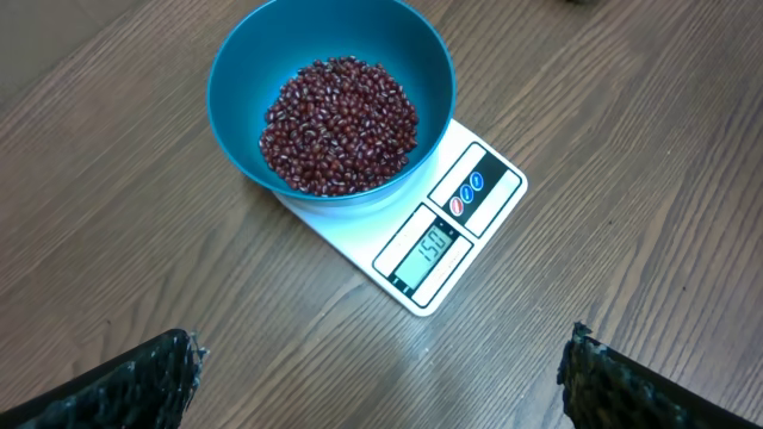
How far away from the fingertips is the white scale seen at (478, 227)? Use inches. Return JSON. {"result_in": 9}
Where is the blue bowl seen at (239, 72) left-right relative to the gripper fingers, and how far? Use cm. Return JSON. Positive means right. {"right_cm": -11}
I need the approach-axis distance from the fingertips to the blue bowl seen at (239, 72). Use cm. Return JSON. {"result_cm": 23}
